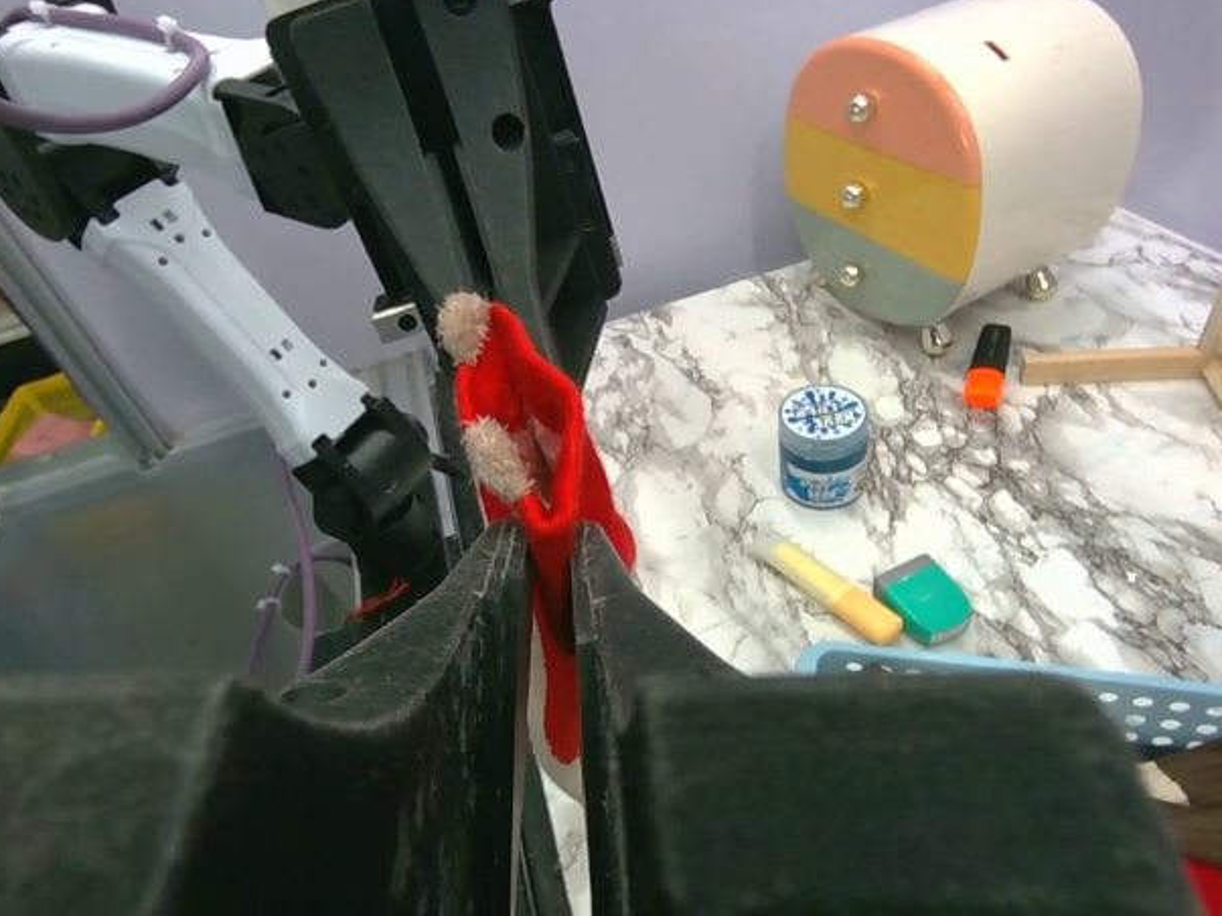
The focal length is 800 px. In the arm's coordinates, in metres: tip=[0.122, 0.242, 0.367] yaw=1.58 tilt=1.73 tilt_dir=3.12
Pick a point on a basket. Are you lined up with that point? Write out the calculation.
Basket: pixel (1166, 714)
Spot straight below the gripper: (548, 539)
Offset right in the picture ≈ 0.241 m
Offset up in the picture ≈ 0.100 m (as if seen from straight overhead; perspective puts the point's pixel below the landing spot)
Picture right, in the arm's axes = (cos(yaw), sin(yaw)) = (cos(1.58), sin(1.58)) = (-0.009, 1.000)
Picture up, in the arm's axes = (-sin(yaw), cos(yaw)) = (-1.000, -0.009)
Move = offset right × picture right + offset up × picture up = 0.241 × (-0.009, 1.000) + 0.100 × (-1.000, -0.009) = (-0.102, 0.240) m
New position = tip + move = (0.122, 0.242) + (-0.102, 0.240) = (0.020, 0.482) m
Distance to move = √((-0.102)² + 0.240²) = 0.261 m
Lined up (within 0.02 m)? 0.261 ≥ 0.02, so no
